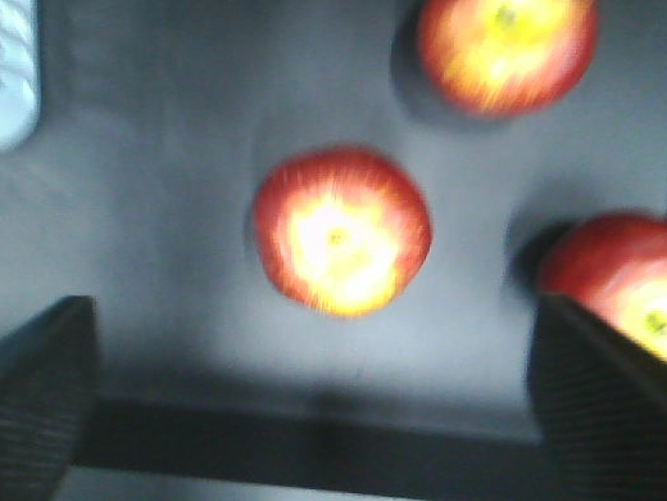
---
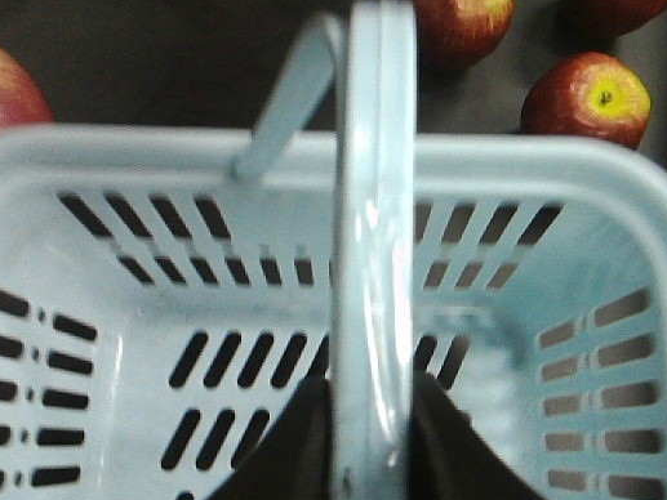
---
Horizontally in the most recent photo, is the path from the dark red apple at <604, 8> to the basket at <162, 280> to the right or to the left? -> left
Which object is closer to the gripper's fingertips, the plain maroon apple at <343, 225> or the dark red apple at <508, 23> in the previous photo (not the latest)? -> plain maroon apple
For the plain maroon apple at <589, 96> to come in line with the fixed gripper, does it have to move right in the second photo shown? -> No.
